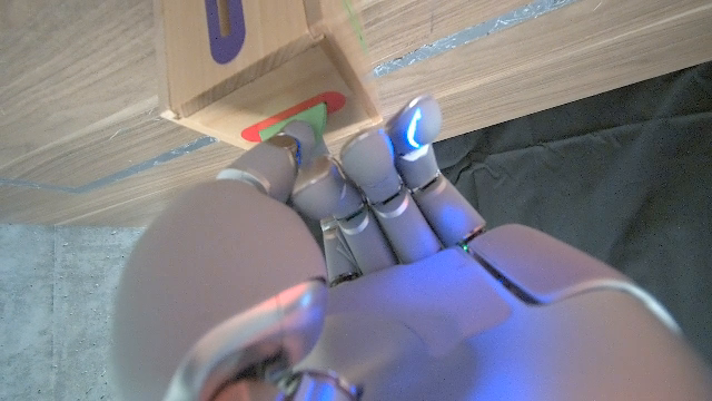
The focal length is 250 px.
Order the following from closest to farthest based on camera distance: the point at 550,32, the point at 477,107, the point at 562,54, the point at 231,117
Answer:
the point at 231,117 → the point at 550,32 → the point at 562,54 → the point at 477,107

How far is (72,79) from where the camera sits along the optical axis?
0.197 metres

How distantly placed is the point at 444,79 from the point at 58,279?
0.793 m

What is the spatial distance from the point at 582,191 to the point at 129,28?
0.635 meters

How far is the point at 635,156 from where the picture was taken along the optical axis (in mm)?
429

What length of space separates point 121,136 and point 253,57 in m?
0.279

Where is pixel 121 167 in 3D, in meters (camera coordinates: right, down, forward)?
(-0.312, -0.049, 0.338)

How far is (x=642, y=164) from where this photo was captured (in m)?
0.427

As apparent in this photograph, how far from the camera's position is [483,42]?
251 millimetres

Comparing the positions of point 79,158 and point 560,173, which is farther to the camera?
point 560,173

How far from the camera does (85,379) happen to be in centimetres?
51.8

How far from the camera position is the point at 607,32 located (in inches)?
10.80

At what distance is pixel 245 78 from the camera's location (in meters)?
0.105

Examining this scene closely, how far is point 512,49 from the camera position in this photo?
0.268m

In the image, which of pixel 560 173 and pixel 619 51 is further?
pixel 560 173

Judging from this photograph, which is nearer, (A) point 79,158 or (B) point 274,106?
(B) point 274,106

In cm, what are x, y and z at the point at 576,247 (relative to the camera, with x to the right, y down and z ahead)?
(40.5, 6.7, 44.3)

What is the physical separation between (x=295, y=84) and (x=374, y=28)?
13.5 cm

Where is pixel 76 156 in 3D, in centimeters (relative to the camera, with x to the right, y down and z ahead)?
(-32.7, -5.5, 29.5)

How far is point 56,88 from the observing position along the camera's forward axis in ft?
0.658

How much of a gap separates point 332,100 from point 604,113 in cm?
57.1

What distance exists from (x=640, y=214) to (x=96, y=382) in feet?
3.611

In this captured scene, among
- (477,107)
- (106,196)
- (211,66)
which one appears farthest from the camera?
(106,196)
